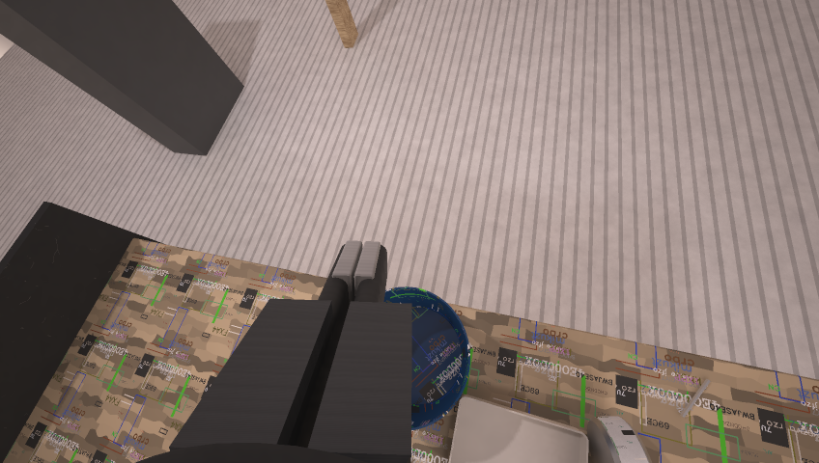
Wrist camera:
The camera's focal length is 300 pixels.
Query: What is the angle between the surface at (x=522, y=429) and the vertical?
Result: 90 deg
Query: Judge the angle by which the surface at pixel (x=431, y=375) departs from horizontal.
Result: 0 deg
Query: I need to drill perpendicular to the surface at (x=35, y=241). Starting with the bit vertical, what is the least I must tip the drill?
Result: 90 deg
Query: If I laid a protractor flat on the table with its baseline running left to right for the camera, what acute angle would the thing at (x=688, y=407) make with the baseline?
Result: 44 deg
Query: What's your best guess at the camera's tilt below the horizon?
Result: 65 deg
